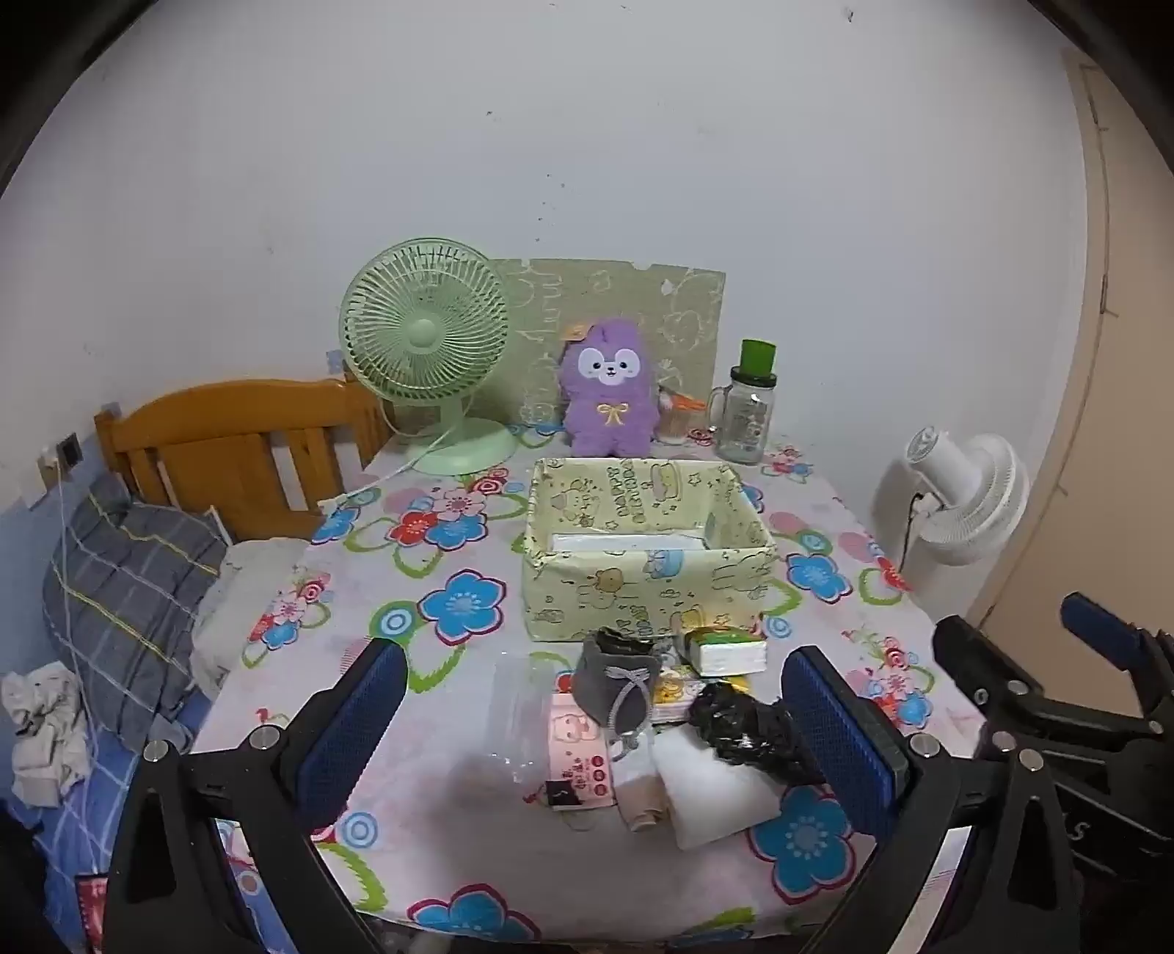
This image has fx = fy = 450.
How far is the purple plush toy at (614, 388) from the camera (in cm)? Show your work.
Real span ≈ 13.8 cm
Edges: (563, 393), (654, 385)
Span in the image = √((654 − 563)² + (393 − 385)²) = 91 px
Distance from the camera = focal length × real span ÷ span in the image = 450 × 13.8 ÷ 91 = 68.2 cm
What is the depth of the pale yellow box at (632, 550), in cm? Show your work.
Real span ≈ 19.7 cm
Edges: (523, 549), (778, 552)
Span in the image = √((778 − 523)² + (552 − 549)²) = 255 px
Distance from the camera = focal length × real span ÷ span in the image = 450 × 19.7 ÷ 255 = 34.8 cm
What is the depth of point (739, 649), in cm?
30.5
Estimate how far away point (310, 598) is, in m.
0.40
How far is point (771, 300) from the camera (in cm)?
66.7
